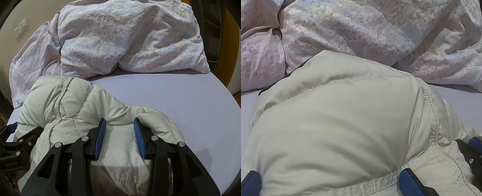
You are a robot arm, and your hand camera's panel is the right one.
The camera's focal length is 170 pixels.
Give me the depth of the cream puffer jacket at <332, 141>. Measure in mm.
91 mm.
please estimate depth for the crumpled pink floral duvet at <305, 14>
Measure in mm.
249 mm.
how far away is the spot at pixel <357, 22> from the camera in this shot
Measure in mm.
275 mm.
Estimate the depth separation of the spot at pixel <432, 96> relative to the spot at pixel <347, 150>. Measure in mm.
52 mm.
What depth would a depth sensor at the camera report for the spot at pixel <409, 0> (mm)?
270 mm.
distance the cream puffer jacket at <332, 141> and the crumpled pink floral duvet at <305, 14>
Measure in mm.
245 mm.
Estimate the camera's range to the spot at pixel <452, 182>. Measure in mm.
99 mm.
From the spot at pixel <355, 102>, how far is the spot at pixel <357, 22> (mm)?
217 mm.
